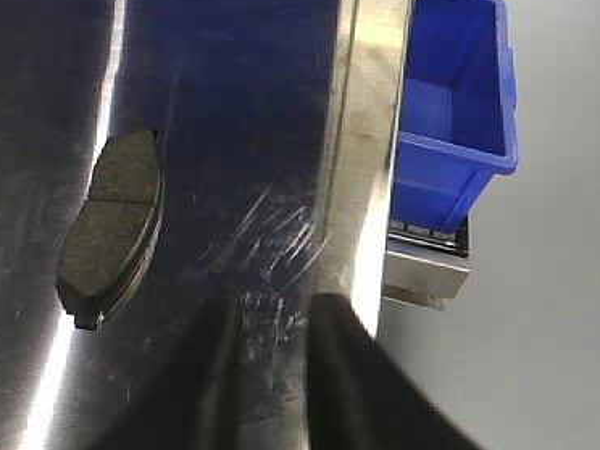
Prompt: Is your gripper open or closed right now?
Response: It looks open, with a gap between its two blurry dark fingers.

Prompt: Please compare point (344, 7) and point (481, 8) and say which is nearer to the camera. Reply in plain English.
Response: Point (344, 7) is nearer.

Prompt: Taking point (228, 383) as the closer one, how much farther is the small blue bin seen at (454, 104)? Reply in plain English.
Response: 1.128 metres.

Prompt: Judging from the image, how far is point (344, 7) from the small blue bin seen at (454, 104)? Reply in plain English.
Response: Close to 0.790 metres.

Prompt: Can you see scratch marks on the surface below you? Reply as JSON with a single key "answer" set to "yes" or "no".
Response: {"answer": "yes"}

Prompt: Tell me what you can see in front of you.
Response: A dark, curved pad that looks like a brake pad lies on a shiny, scuffed metal surface on the left. Past the metal edge on the right, a blue plastic bin sits over a grey floor. The tips of my gripper are blurry at the bottom of the view.

Prompt: Depth ordering question: point (271, 29) in front of point (539, 84) relative to the camera? Reply YES or NO.
Response: YES

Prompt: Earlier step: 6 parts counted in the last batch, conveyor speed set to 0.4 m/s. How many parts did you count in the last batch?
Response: 6 parts

